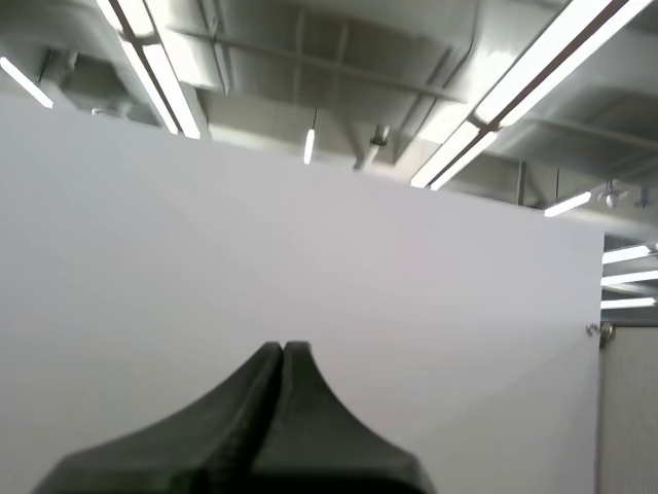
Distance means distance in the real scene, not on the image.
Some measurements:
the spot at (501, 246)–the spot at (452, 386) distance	0.2m
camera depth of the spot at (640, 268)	3.0m
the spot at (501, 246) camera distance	0.6m
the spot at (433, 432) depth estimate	0.5m
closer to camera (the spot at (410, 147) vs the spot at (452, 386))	The spot at (452, 386)
